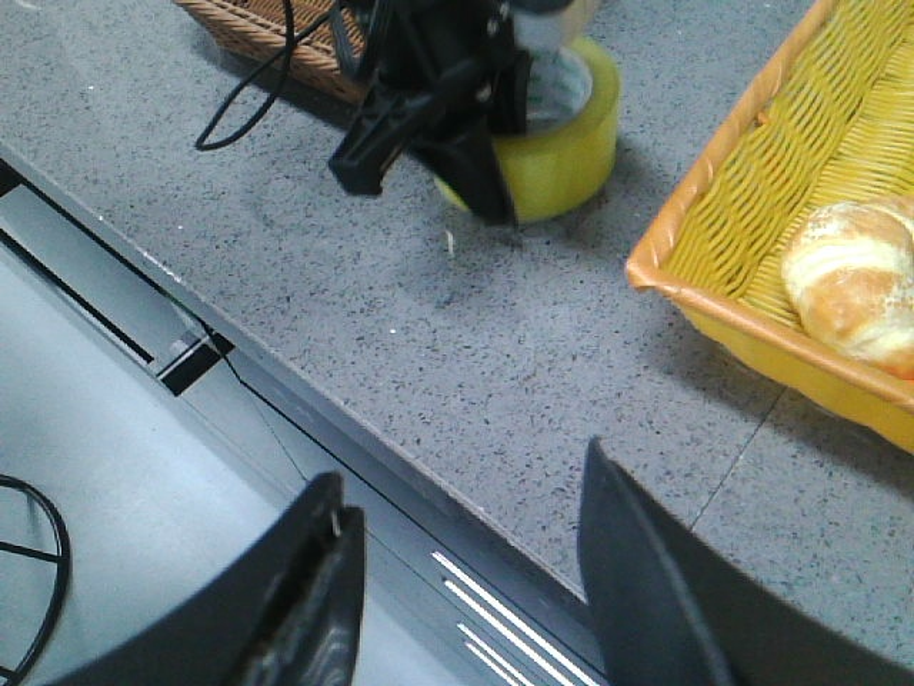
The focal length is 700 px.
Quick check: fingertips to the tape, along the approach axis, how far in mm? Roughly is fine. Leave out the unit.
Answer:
277
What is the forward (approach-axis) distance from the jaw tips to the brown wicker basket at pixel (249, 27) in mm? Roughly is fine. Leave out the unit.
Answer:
385
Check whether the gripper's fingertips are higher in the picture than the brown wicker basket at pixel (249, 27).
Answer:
No.
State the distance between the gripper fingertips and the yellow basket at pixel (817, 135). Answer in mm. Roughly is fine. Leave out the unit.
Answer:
381
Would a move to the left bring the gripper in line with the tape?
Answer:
No.
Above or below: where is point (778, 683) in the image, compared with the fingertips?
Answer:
Below.
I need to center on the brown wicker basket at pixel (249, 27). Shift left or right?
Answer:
left
